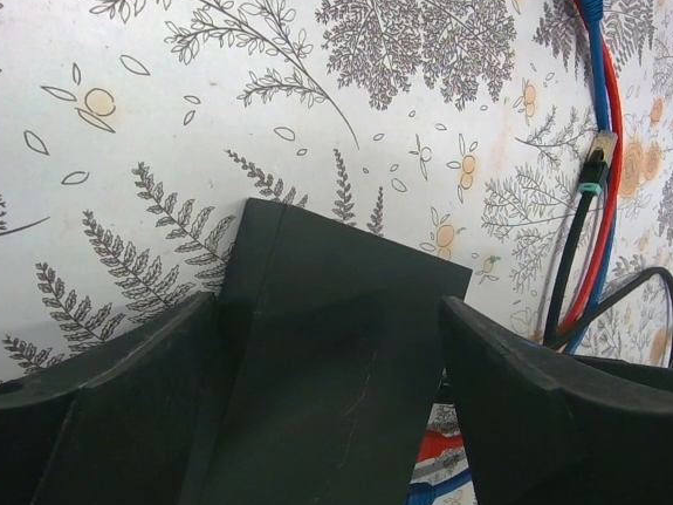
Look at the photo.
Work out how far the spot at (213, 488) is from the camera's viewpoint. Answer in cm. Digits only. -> 13.4
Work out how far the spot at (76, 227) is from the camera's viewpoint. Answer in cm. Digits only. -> 12.4
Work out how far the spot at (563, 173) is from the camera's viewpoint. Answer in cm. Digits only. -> 28.1
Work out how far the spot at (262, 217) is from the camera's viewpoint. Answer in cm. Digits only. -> 13.9
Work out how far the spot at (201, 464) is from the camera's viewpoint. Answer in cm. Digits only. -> 13.3
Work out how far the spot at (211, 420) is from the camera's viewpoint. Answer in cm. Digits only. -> 13.6
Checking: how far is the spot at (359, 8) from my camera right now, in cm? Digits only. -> 16.8
